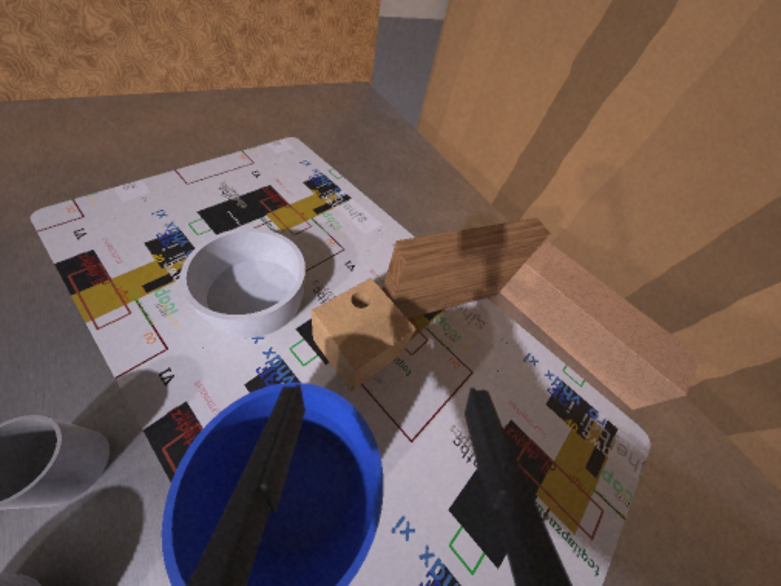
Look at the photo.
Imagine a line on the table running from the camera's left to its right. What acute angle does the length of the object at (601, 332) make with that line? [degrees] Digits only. 49
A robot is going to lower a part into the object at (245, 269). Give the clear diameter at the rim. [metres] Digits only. 0.099
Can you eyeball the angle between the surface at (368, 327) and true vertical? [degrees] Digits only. 90
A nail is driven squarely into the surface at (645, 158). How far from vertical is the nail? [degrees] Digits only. 90
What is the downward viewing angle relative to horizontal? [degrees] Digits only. 55
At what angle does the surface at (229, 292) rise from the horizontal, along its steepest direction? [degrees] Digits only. 0
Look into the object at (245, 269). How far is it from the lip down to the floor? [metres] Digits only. 0.042
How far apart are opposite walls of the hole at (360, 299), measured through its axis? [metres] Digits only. 0.018
